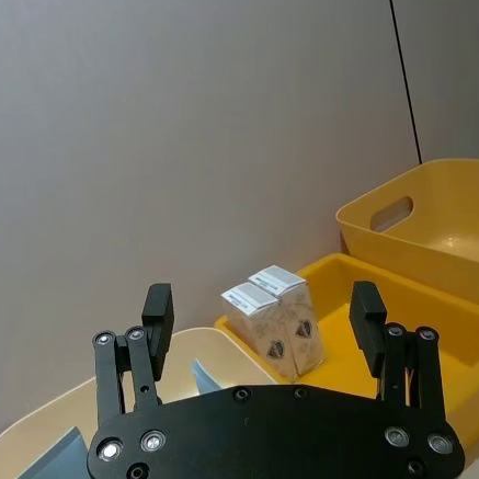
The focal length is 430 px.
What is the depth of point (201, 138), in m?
0.438
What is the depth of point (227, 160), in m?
0.455
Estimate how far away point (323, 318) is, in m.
0.529
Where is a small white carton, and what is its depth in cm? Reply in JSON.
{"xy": [278, 282], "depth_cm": 43.8}
